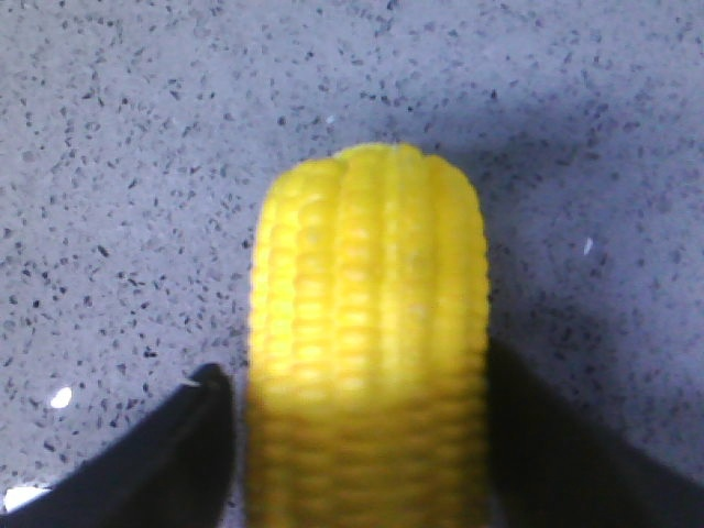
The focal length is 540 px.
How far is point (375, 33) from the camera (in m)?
0.157
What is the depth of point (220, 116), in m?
0.153
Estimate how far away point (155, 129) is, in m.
0.152
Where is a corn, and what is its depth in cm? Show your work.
Pixel: (370, 314)
Edges: (249, 335), (486, 336)
Size in the image = √((486 − 249)² + (336 − 335)²) = 237 px
Physical size ≈ 4.8 cm
Distance from the camera = focal length × physical size ÷ size in the image = 540 × 4.8 ÷ 237 = 10.9 cm
